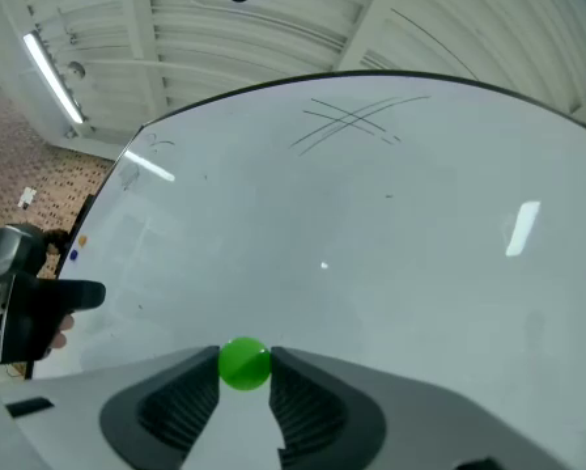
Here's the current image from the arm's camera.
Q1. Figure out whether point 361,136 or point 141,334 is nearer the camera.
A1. Depth-wise, of point 141,334 and point 361,136, the nearer is point 141,334.

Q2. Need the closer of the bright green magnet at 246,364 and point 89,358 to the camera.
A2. In the comparison between the bright green magnet at 246,364 and point 89,358, the closer to the camera is the bright green magnet at 246,364.

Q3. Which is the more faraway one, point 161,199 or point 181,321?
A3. Comparing point 161,199 with point 181,321, the object at greater depth is point 161,199.

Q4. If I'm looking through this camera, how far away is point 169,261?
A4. The z-distance from the camera to point 169,261 is 8.6 inches.

